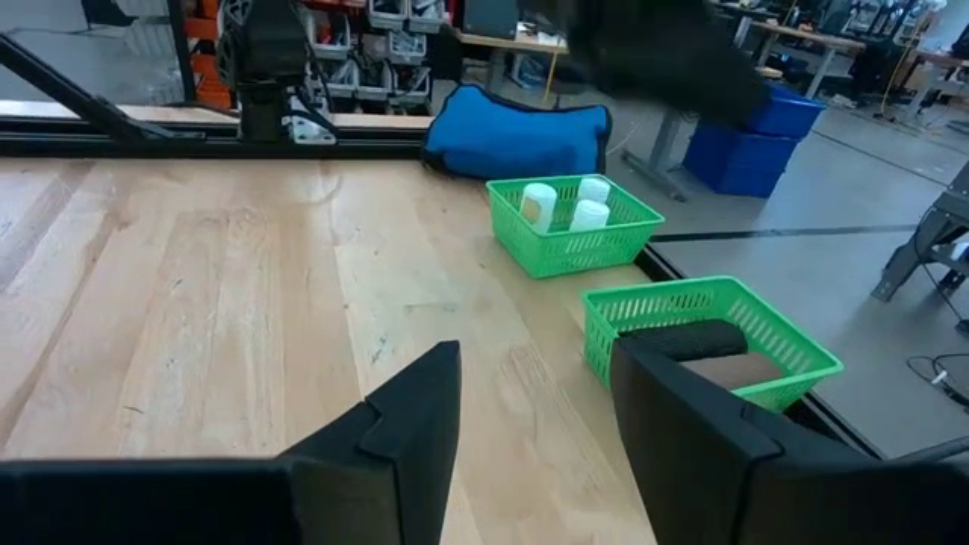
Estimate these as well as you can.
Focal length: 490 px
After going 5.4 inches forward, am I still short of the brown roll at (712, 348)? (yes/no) yes
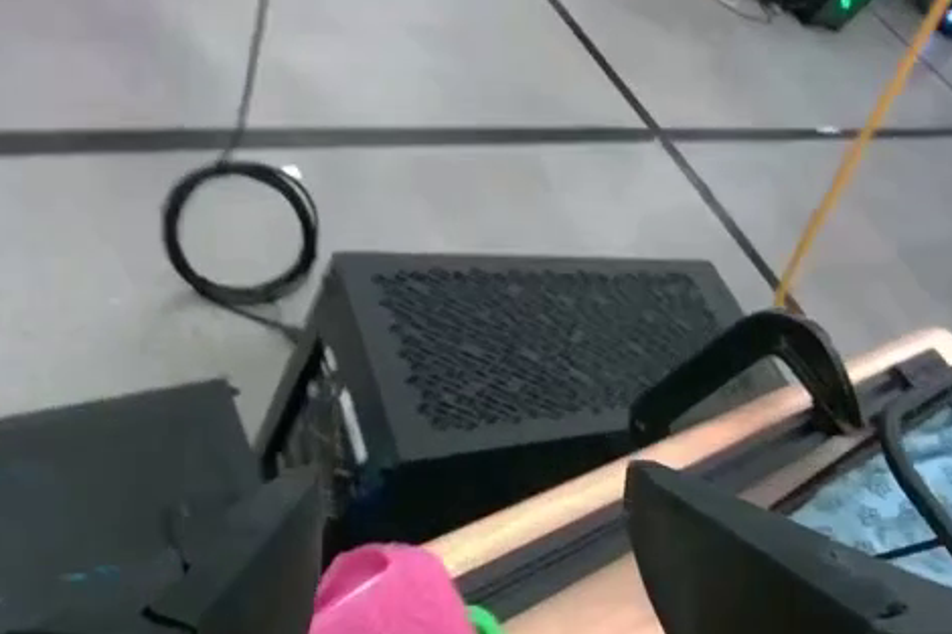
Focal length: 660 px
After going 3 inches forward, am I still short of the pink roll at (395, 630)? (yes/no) no
